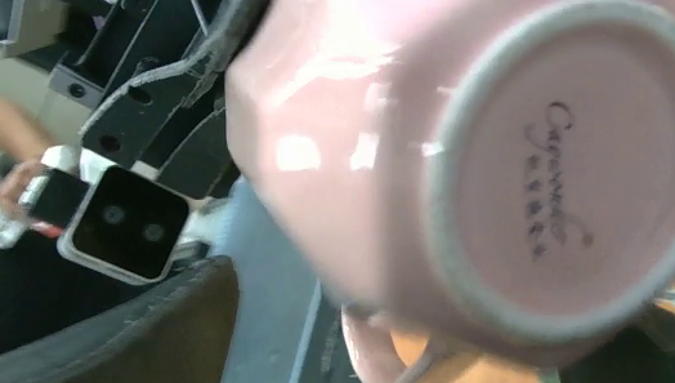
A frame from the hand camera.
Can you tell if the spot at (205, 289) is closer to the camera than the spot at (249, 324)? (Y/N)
Y.

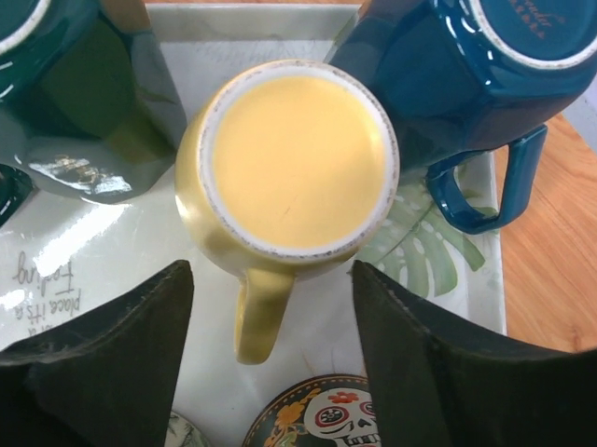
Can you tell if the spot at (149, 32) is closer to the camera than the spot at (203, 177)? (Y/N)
N.

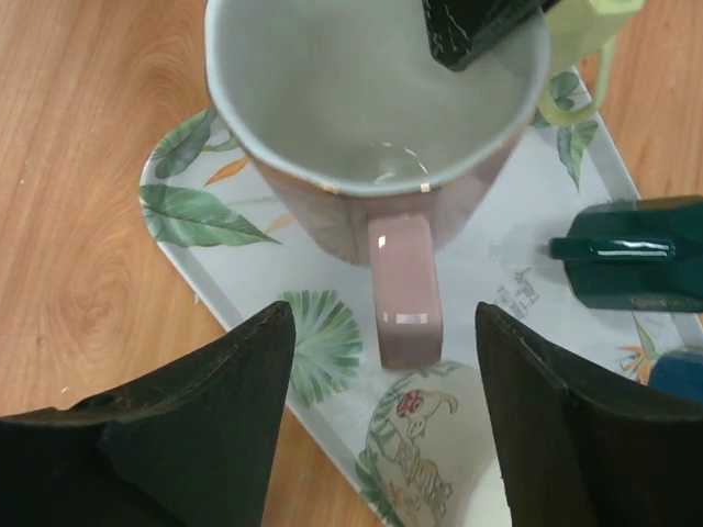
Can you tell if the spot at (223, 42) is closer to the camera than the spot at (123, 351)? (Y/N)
Y.

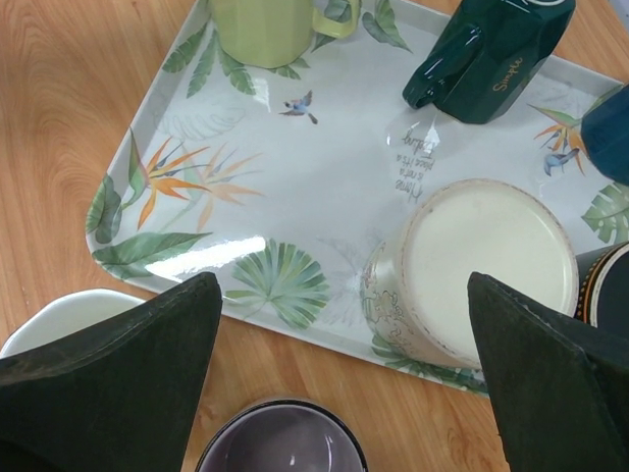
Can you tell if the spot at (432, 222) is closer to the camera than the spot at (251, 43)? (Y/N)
Y.

